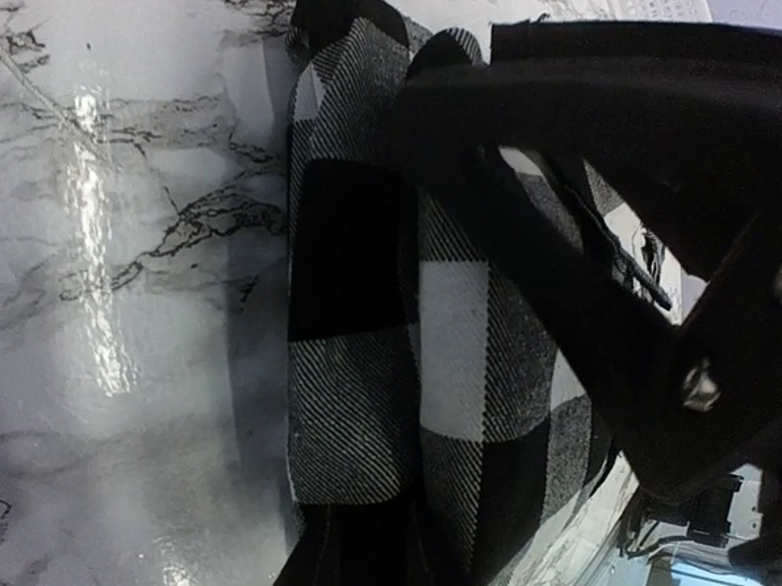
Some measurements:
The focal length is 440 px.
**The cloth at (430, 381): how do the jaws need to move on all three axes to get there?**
right 0.011 m, up 0.036 m, forward 0.009 m

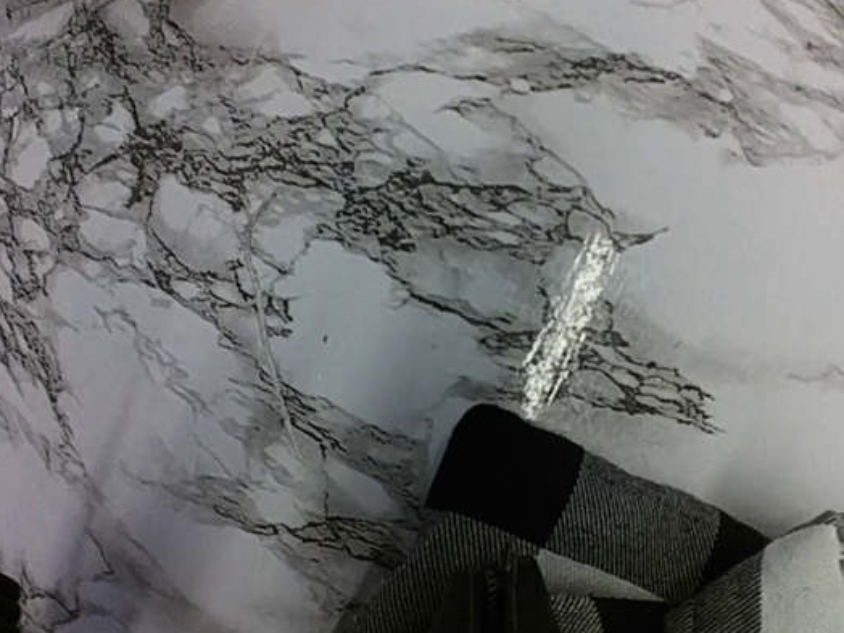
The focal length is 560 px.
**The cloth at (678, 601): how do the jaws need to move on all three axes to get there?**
right 0.052 m, down 0.031 m, forward 0.015 m

